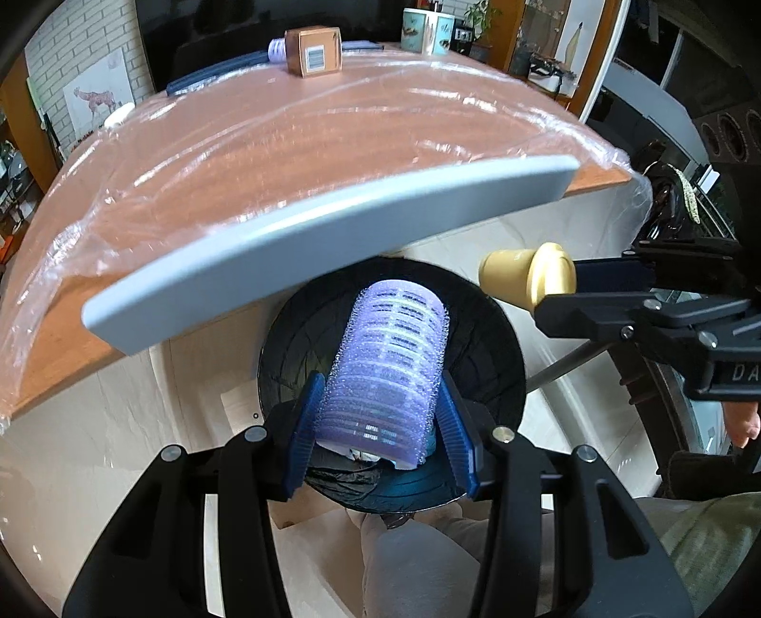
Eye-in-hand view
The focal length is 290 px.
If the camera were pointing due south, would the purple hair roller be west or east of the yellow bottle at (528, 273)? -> east
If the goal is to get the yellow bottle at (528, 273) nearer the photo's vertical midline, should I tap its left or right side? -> right
